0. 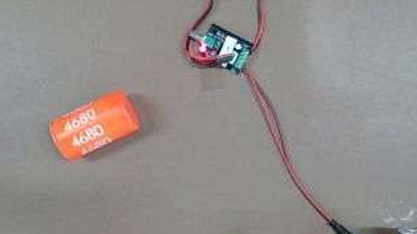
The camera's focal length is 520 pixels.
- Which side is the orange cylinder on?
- left
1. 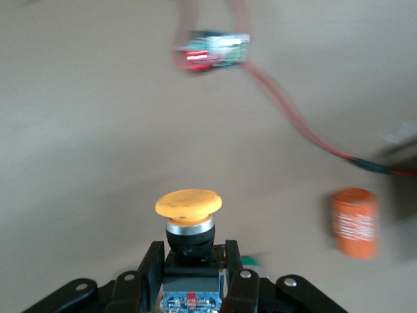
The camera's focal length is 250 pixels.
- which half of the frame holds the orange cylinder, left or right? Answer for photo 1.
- right
